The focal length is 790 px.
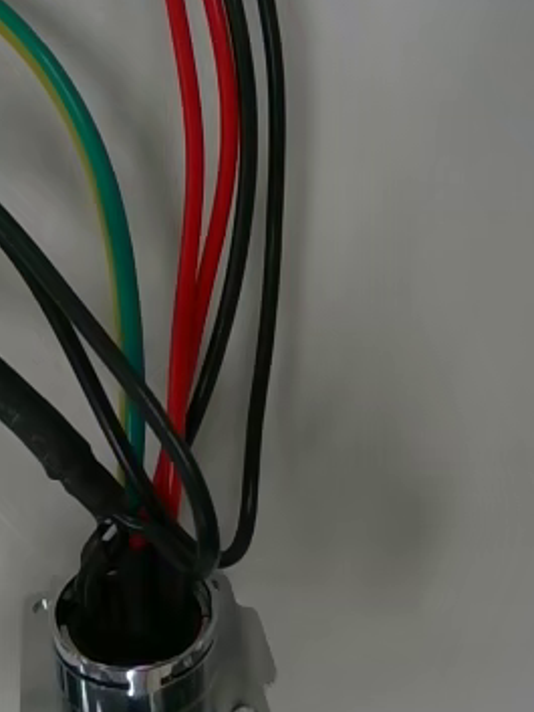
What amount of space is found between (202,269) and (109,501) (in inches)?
1.37

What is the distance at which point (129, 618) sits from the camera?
0.094 m

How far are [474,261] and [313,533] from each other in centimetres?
4.8

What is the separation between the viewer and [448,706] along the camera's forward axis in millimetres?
128

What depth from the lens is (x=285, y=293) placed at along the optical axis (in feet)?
0.381

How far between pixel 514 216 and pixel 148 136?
5.4cm

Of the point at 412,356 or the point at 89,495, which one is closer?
the point at 89,495

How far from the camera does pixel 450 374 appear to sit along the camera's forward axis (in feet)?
0.395

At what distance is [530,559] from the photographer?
12.6 centimetres

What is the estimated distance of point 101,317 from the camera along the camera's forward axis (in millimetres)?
114

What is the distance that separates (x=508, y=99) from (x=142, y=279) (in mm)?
58

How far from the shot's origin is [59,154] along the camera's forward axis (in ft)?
0.361

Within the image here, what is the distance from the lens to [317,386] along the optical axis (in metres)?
0.118

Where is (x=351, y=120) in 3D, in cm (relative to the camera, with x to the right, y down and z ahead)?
(1.2, -3.3, 11.4)

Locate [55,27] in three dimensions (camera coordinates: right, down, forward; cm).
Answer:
(-2.8, -4.3, 10.8)

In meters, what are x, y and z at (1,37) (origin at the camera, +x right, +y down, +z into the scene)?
(-0.035, -0.042, 0.107)

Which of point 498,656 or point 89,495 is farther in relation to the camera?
point 498,656

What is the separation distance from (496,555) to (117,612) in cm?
6.3

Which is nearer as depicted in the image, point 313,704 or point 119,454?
point 119,454

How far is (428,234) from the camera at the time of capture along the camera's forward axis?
4.61 inches

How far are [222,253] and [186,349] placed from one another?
15mm
